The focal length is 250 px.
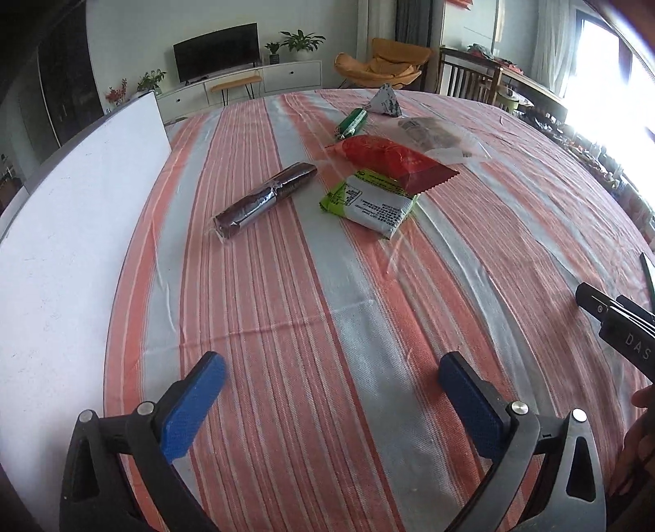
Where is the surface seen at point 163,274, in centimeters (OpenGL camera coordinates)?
(-11.2, 0.4, -14.1)

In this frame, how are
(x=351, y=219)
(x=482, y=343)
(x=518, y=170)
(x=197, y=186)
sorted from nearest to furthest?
(x=482, y=343) → (x=351, y=219) → (x=197, y=186) → (x=518, y=170)

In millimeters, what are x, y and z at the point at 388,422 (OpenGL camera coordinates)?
(25, -61, -94)

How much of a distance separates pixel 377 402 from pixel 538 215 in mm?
236

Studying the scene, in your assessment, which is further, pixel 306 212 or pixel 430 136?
pixel 430 136

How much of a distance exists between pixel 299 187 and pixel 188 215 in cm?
9.3

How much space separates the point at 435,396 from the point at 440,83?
2.55 metres

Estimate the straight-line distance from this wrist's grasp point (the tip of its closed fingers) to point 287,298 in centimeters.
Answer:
3.4

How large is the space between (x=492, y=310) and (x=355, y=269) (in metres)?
0.09

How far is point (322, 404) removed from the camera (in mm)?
100

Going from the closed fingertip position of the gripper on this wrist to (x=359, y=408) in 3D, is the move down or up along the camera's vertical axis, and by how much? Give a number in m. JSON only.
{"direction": "down", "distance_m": 0.020}

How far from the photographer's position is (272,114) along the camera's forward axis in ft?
1.03

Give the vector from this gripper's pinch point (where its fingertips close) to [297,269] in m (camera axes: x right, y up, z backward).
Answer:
(-0.019, 0.042, -0.012)

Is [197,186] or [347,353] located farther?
[197,186]

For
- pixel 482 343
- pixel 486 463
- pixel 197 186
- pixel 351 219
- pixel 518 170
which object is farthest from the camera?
pixel 518 170

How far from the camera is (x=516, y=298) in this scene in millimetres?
129

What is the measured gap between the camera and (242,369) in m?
0.11

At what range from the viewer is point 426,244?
154 millimetres

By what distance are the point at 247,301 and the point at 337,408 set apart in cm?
7.2

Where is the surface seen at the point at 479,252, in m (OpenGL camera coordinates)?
(0.102, 0.020, -0.151)

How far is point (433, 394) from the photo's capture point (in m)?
0.10

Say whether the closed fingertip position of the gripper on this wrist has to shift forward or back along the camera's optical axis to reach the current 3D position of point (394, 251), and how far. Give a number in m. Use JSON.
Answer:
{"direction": "forward", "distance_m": 0.020}

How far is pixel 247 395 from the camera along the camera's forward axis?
101mm

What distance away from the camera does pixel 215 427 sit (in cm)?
9.1

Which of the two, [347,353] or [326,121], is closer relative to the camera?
[347,353]

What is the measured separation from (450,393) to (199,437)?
114 mm

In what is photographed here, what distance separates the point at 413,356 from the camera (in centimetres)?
11.2
